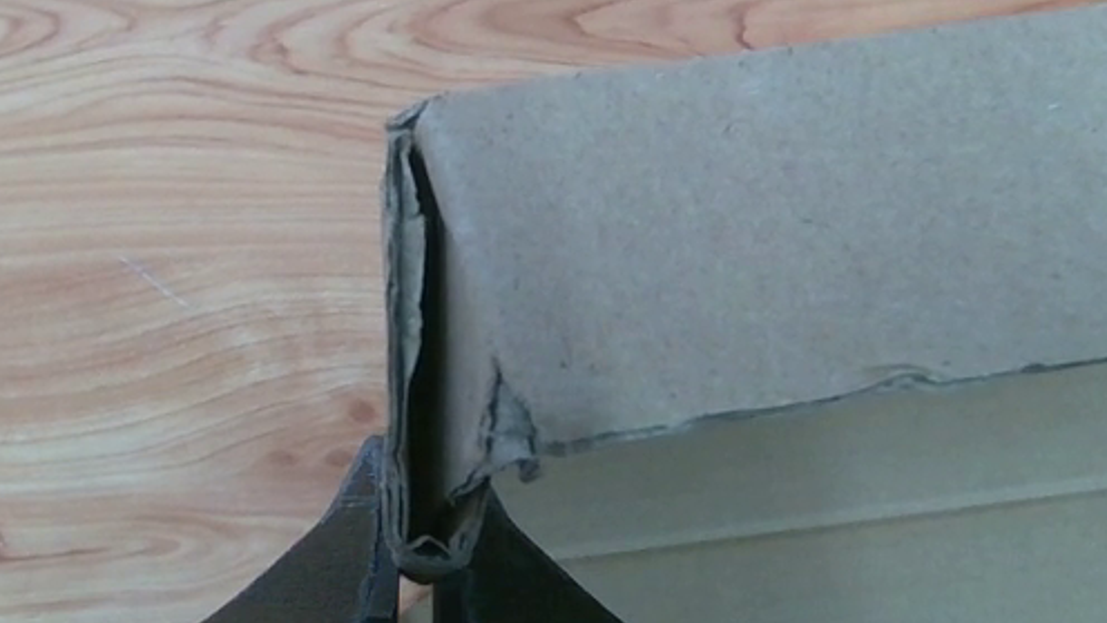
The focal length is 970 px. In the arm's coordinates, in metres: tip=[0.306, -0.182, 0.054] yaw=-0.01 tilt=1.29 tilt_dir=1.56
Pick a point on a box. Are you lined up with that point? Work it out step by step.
Box: at (945, 476)
Where the gripper would land if lowered straight down: (423, 521)
Error right in the image ≈ 0.102 m
Error up in the image ≈ 0.008 m
Image right, in the arm's axes = (cos(yaw), sin(yaw)) = (cos(-0.01), sin(-0.01)) = (1.000, -0.010)
Image up, in the arm's axes = (-sin(yaw), cos(yaw)) = (0.010, 1.000)
Move = error right × image right + error up × image up = 0.102 × (1.000, -0.010) + 0.008 × (0.010, 1.000) = (0.102, 0.007) m
New position = tip + move = (0.306, -0.182) + (0.102, 0.007) = (0.408, -0.175) m
Length of the move = √(0.102² + 0.007²) = 0.102 m
Lined up (within 0.02 m)? 0.102 ≥ 0.02, so no
